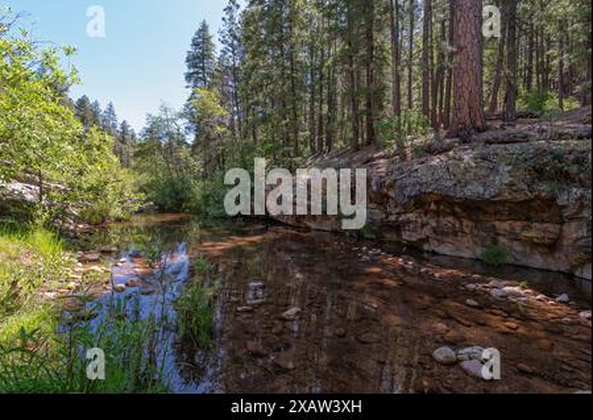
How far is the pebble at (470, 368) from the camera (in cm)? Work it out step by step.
Opposite edges: (460, 364), (482, 364)
Real span ~ 19.3 cm
Span in the image = 482 - 460 = 22 px
Focal length ~ 320 px
Distance from the camera = focal length * real span / span in the image = 320 * 19.3 / 22 = 280.7 cm
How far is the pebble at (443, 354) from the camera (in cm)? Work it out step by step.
Opposite edges: (431, 355), (457, 355)
Real span ~ 23.4 cm
Span in the image = 457 - 431 = 26 px
Distance from the camera = focal length * real span / span in the image = 320 * 23.4 / 26 = 288.0 cm
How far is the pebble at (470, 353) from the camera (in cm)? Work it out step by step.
Opposite edges: (457, 351), (483, 350)
Real span ~ 24.2 cm
Span in the image = sqrt((483 - 457)**2 + (351 - 350)**2) = 26 px
Distance from the camera = focal length * real span / span in the image = 320 * 24.2 / 26 = 297.8 cm
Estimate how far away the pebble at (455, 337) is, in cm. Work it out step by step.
Opposite edges: (443, 338), (465, 338)
Real span ~ 23.7 cm
Span in the image = 465 - 443 = 22 px
Distance from the camera = focal length * real span / span in the image = 320 * 23.7 / 22 = 344.7 cm
